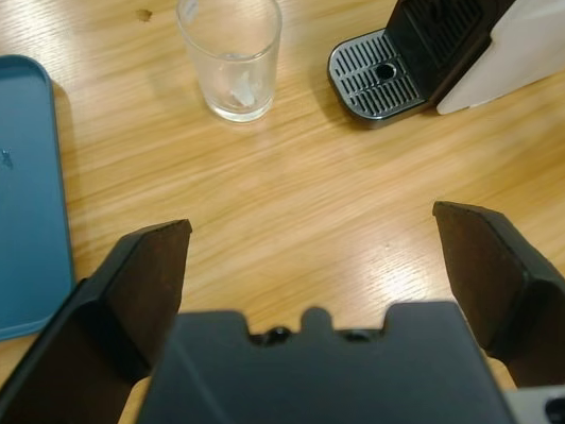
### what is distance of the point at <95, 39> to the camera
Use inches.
About 12.6 inches.

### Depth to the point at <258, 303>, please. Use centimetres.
It's roughly 26.6 centimetres from the lens.

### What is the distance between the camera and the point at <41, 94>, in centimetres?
The point at <41, 94> sits about 30.0 centimetres away.

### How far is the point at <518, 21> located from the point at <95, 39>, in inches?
Best guess: 13.7 inches.

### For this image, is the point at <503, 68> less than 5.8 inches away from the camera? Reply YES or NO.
NO

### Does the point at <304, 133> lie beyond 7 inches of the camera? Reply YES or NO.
YES

